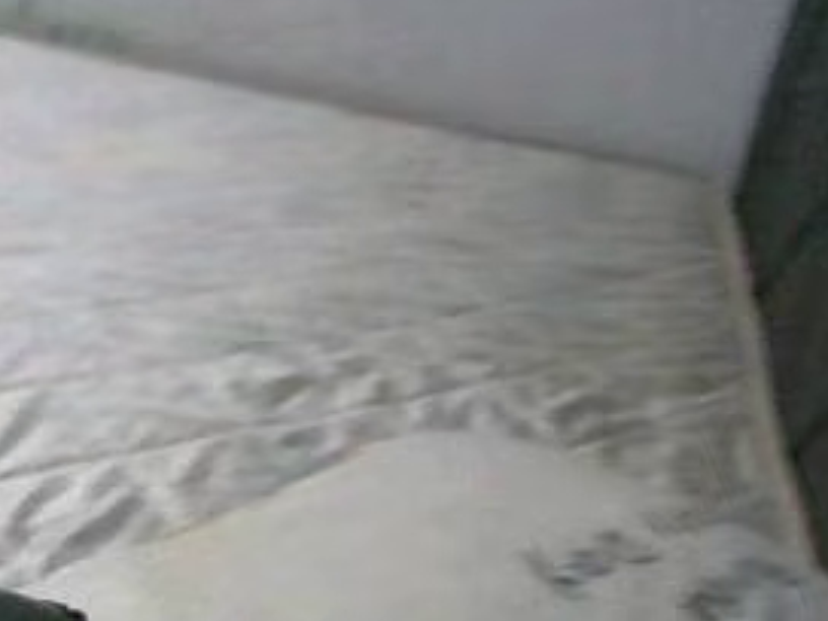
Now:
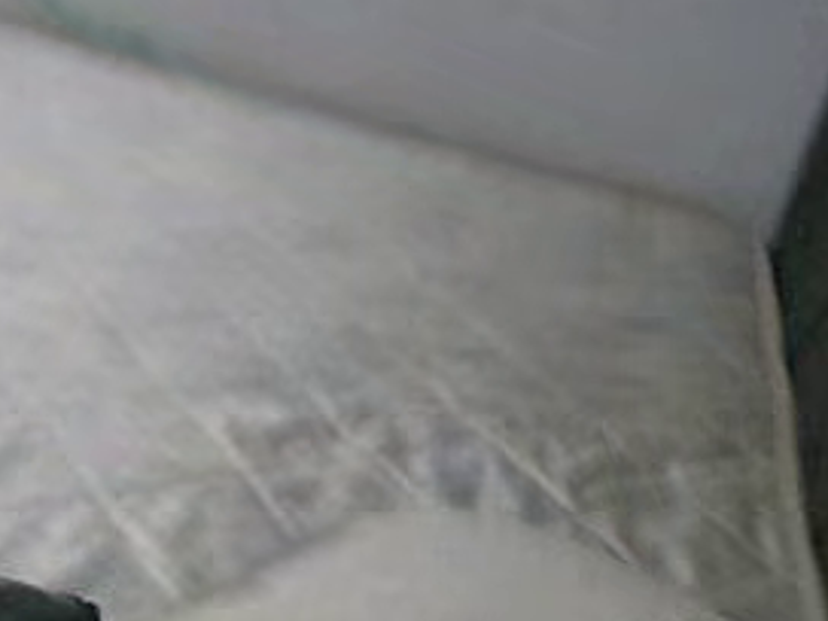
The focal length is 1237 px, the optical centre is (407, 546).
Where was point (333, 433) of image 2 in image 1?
[331, 387]
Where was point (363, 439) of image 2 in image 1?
[360, 392]
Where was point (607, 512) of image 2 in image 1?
[594, 446]
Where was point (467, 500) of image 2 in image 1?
[462, 427]
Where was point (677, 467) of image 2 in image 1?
[657, 402]
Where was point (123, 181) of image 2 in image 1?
[109, 169]
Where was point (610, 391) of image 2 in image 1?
[589, 336]
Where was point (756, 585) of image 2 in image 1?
[738, 500]
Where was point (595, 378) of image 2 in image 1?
[574, 326]
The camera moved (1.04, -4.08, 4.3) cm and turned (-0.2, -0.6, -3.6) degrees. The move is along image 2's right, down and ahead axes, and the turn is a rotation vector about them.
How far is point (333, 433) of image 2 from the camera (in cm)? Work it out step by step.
Same point in image 1: (331, 387)
Lens distortion: small
Without the rotation = (331, 387) rotated by (0.2, 0.6, 3.6) degrees = (354, 379)
Parallax in y = 379 - 433 = -54 px
Pixels from centre = 379 - 546 = -167 px
Depth = (focal length × move down - pixels from centre × move ahead) / parallax = (1237 × (-4.08) - (-167) × 4.3) / (-54) = (-5046.96 - (-718.1)) / (-54) = -4328.86 / (-54) = 80.2 cm
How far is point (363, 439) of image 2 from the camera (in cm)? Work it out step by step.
Same point in image 1: (360, 392)
Lens distortion: small
Without the rotation = (360, 392) rotated by (0.2, 0.6, 3.6) degrees = (383, 385)
Parallax in y = 385 - 439 = -54 px
Pixels from centre = 385 - 546 = -161 px
Depth = (focal length × move down - pixels from centre × move ahead) / parallax = (1237 × (-4.08) - (-161) × 4.3) / (-54) = (-5046.96 - (-692.3)) / (-54) = -4354.66 / (-54) = 80.6 cm
